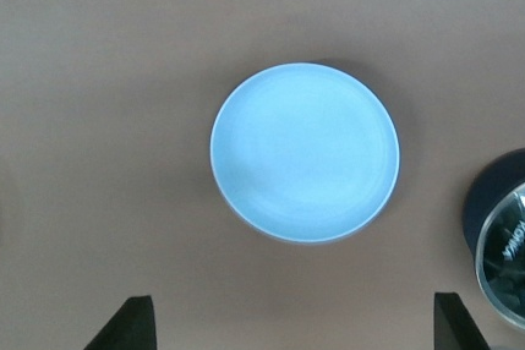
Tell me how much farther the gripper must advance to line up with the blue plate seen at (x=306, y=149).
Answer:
14.1 inches
